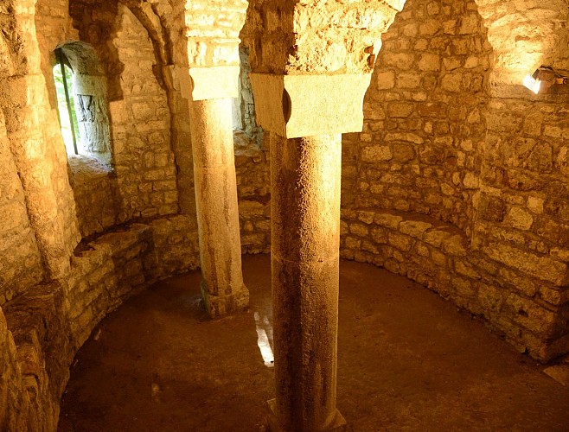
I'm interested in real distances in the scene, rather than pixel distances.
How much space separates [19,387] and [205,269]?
251 centimetres

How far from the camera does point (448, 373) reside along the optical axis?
12.8 ft

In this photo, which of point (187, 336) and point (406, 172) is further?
point (406, 172)

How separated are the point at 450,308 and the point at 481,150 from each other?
5.65ft

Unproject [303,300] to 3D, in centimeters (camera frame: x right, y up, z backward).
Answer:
(10, -46, -244)

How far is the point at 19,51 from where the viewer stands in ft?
11.5

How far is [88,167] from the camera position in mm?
5441

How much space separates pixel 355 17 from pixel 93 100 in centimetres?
432

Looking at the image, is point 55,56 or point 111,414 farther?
point 55,56

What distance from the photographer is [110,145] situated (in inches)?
213

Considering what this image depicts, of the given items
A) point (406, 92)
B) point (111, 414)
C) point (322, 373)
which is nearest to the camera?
point (322, 373)

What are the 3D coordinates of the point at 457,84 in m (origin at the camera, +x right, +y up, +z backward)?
(1.89, 1.44, -4.86)

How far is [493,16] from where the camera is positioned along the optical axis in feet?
12.7

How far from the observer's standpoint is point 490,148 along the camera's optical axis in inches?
168

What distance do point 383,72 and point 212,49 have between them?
2.35 m

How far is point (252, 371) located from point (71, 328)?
1.74 meters

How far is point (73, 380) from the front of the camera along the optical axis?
3.88 meters

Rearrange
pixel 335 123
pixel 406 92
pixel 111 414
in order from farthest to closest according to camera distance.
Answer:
1. pixel 406 92
2. pixel 111 414
3. pixel 335 123

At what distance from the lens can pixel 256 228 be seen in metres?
6.40

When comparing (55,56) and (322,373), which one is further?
(55,56)

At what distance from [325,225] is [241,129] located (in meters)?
4.62

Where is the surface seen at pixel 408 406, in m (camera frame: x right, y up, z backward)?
(0.98, -1.51, -3.54)

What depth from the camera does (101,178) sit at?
17.3 ft
